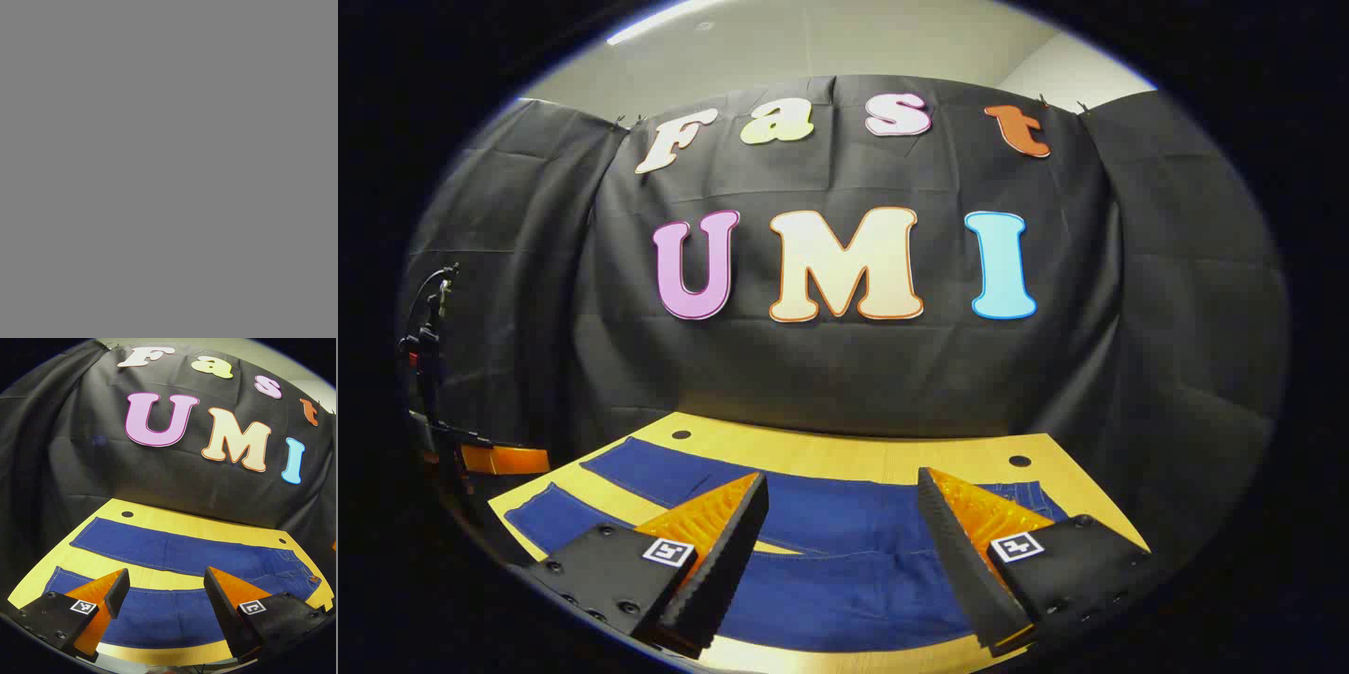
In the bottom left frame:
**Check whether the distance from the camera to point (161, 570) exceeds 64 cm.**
nope

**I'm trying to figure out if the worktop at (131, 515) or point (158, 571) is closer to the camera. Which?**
point (158, 571)

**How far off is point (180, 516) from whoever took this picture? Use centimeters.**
66.9 cm

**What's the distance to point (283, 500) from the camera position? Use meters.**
0.608 m

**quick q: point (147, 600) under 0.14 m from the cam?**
nope

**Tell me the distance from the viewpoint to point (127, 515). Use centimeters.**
59.6 cm

